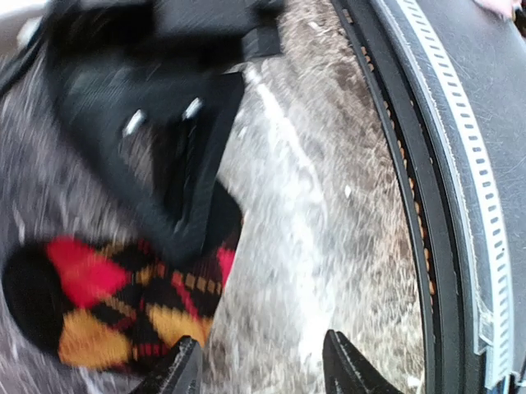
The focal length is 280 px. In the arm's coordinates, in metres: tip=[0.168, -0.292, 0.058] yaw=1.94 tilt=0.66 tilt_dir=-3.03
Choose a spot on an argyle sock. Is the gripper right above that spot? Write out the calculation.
Argyle sock: pixel (101, 307)
Where the gripper would land: (244, 321)
Error right in the image ≈ -0.071 m
Error up in the image ≈ 0.007 m
Image right, in the arm's axes = (cos(yaw), sin(yaw)) = (cos(1.94), sin(1.94)) = (-0.361, 0.933)
Image up, in the arm's axes = (-sin(yaw), cos(yaw)) = (-0.933, -0.361)
Move = error right · image right + error up · image up = -0.071 · (-0.361, 0.933) + 0.007 · (-0.933, -0.361) = (0.019, -0.069) m
New position = tip + move = (0.168, -0.292) + (0.019, -0.069) = (0.187, -0.361) m
Length of the move = √(0.019² + (-0.069)²) = 0.072 m
Lined up (within 0.02 m)? 0.072 ≥ 0.02, so no
